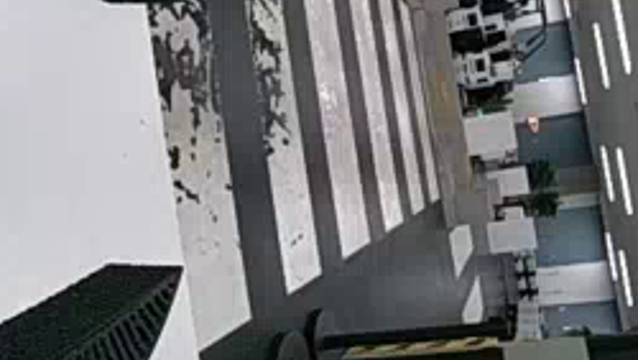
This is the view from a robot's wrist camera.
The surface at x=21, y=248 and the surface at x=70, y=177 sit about 73 mm from each other.
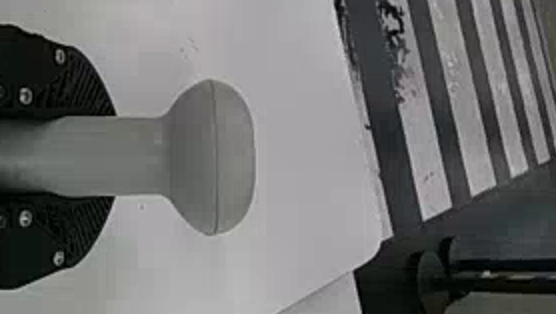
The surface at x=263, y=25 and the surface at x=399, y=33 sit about 2241 mm from each other.
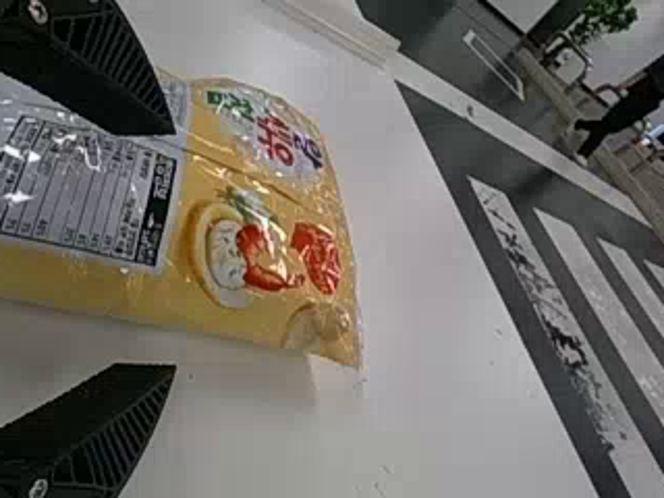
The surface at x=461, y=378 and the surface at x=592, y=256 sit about 3542 mm from each other.
